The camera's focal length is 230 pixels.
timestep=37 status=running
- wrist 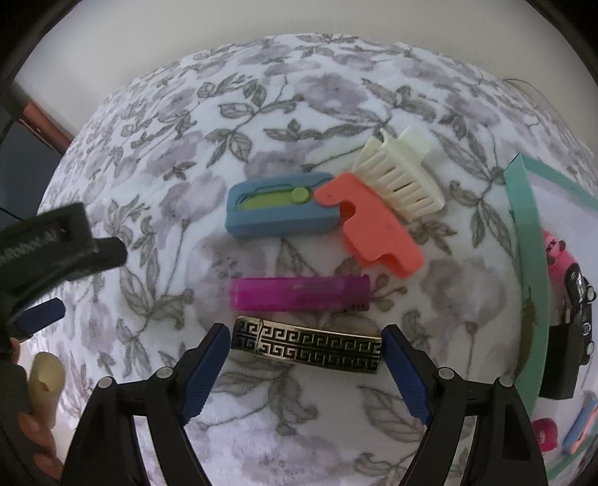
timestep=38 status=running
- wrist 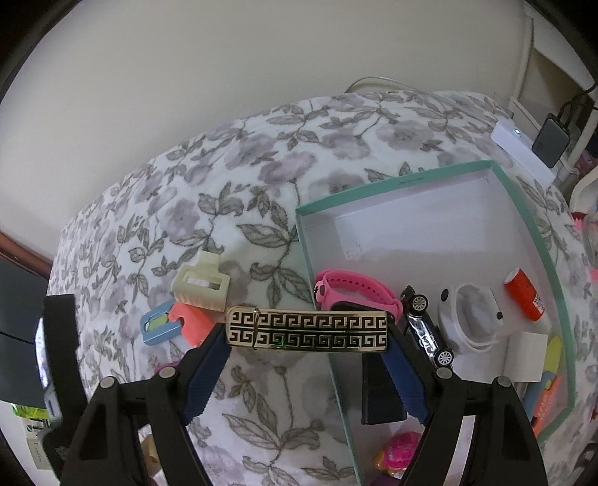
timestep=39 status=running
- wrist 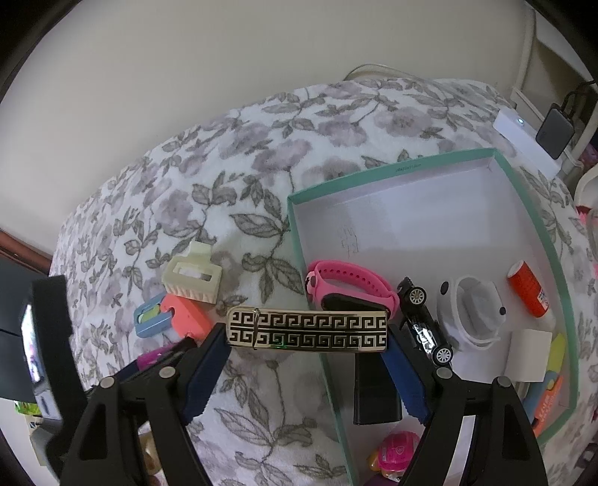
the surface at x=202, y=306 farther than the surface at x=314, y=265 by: 4 cm
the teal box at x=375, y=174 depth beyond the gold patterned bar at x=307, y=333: 8 cm
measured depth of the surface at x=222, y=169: 26 cm
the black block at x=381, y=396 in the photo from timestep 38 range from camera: 12 cm
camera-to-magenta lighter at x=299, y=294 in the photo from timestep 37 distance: 12 cm
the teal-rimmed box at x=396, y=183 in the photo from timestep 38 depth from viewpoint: 19 cm
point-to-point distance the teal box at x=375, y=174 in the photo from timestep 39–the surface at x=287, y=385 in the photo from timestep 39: 19 cm
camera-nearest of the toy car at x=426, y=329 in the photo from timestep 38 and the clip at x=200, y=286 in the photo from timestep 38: the toy car
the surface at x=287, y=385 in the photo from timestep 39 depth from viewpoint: 17 cm
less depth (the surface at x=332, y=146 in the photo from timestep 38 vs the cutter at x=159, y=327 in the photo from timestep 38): the cutter at x=159, y=327 in the photo from timestep 38
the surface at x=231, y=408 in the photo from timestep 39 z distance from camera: 17 cm
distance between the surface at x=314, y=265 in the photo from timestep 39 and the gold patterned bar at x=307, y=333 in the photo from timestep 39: 7 cm
